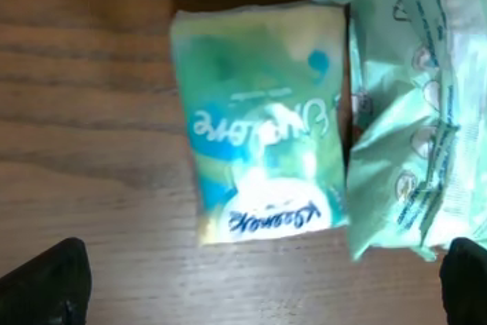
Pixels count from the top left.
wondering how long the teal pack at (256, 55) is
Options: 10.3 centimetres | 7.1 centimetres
7.1 centimetres
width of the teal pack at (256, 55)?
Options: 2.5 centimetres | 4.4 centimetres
4.4 centimetres
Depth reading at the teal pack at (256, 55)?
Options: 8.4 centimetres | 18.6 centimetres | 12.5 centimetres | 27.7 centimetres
12.5 centimetres
